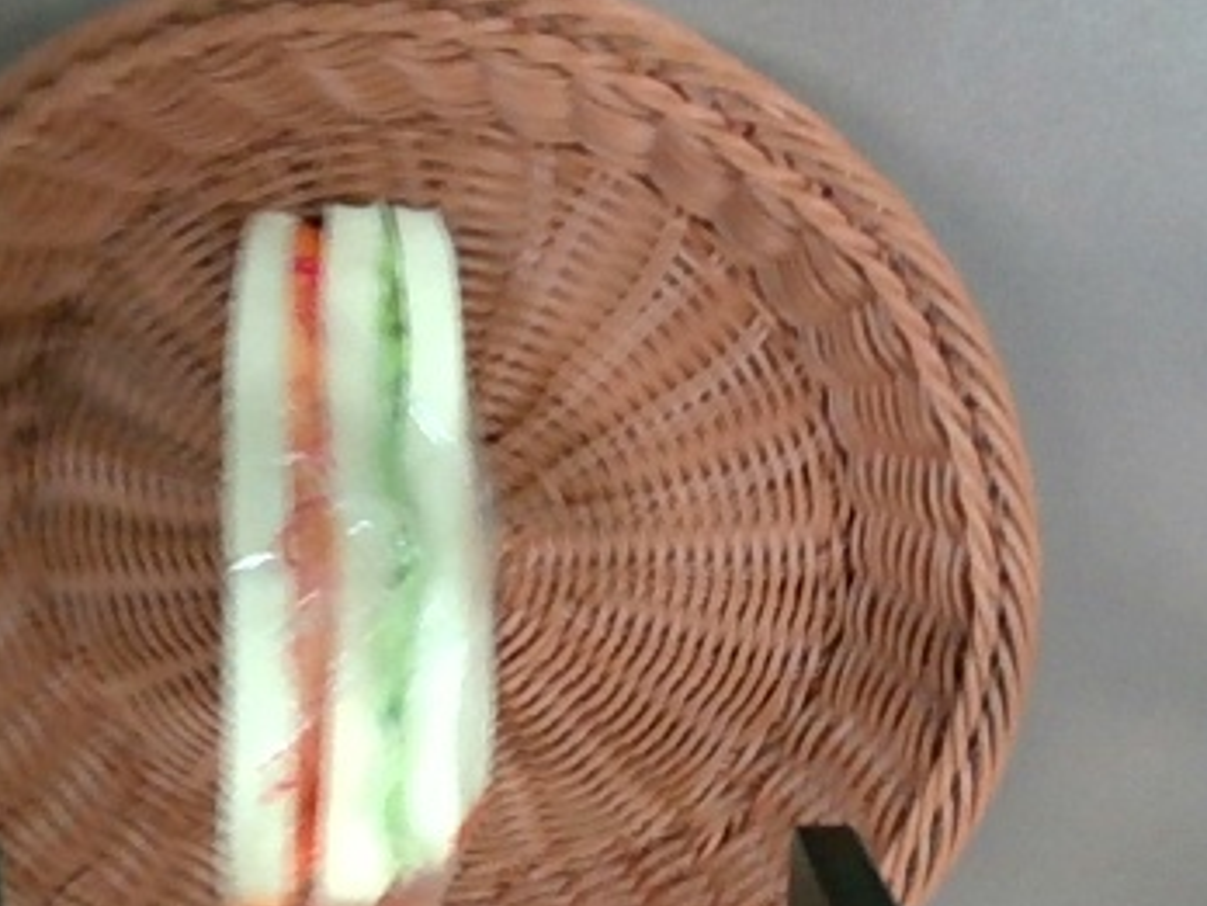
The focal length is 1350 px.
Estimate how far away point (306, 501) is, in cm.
27.9
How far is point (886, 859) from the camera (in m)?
0.323
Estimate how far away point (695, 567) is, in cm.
34.8
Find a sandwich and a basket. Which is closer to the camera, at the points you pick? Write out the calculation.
Sandwich: pixel (352, 557), depth ≈ 27.8 cm
Basket: pixel (743, 418), depth ≈ 33.6 cm
Depths: 27.8 < 33.6
Closer to the camera: sandwich
